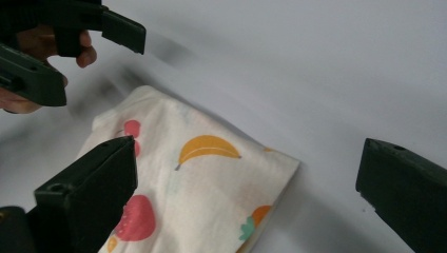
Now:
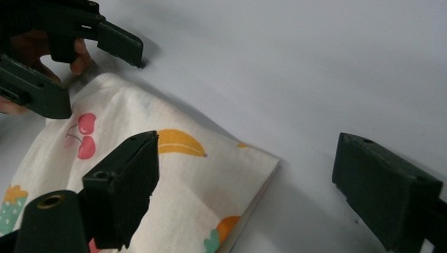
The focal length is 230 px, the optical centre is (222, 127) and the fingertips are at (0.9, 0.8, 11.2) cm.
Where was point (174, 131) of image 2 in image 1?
[212, 137]
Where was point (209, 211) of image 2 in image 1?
[244, 202]
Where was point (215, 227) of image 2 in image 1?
[250, 214]
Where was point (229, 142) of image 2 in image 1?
[257, 147]
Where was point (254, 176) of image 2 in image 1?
[281, 175]
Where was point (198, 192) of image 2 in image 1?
[235, 187]
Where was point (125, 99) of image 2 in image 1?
[166, 109]
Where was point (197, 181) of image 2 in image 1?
[233, 178]
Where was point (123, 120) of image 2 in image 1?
[164, 127]
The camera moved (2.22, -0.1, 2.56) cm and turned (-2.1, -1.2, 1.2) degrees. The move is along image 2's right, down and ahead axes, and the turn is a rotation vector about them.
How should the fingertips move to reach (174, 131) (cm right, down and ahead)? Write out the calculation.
Match in image 1: (212, 137)
Lens distortion: small
Without the rotation = (212, 137) rotated by (2.1, 1.2, -1.2) degrees = (217, 129)
Disparity in x = 217 - 174 = 43 px
Pixels from centre = 217 - 222 = -5 px
Depth = (focal length * move right - pixels from centre * move ahead) / disparity = (230 * 2.22 - (-5) * 2.56) / 43 = (510.6 - (-12.8)) / 43 = 523.4 / 43 = 12.2 cm
Right of the camera = (x - centre x) * depth / focal length = (174 - 222) * 12.2 / 230 = -2.5 cm
Down from the camera = (y - centre y) * depth / focal length = (131 - 127) * 12.2 / 230 = 0.2 cm
From the fingertips = (right, down, depth) - fingertips = (-2.5, 0.2, 12.2) - (0.9, 0.8, 11.2) = (-3.4, -0.6, 1.0) cm
If I closed now, would that point be between the fingertips? maybe
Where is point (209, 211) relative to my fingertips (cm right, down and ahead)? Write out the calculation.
Match in image 1: (244, 202)
Lens distortion: small
Without the rotation = (244, 202) rotated by (2.1, 1.2, -1.2) degrees = (250, 192)
Disparity in x = 250 - 209 = 41 px
Pixels from centre = 250 - 222 = 28 px
Depth = (focal length * move right - pixels from centre * move ahead) / disparity = (230 * 2.22 - 28 * 2.56) / 41 = (510.6 - 71.68) / 41 = 438.92 / 41 = 10.7 cm
Right of the camera = (x - centre x) * depth / focal length = (209 - 222) * 10.7 / 230 = -0.6 cm
Down from the camera = (y - centre y) * depth / focal length = (211 - 127) * 10.7 / 230 = 3.9 cm
From the fingertips = (right, down, depth) - fingertips = (-0.6, 3.9, 10.7) - (0.9, 0.8, 11.2) = (-1.5, 3.1, -0.5) cm
If I closed now, would that point be between the fingertips? no
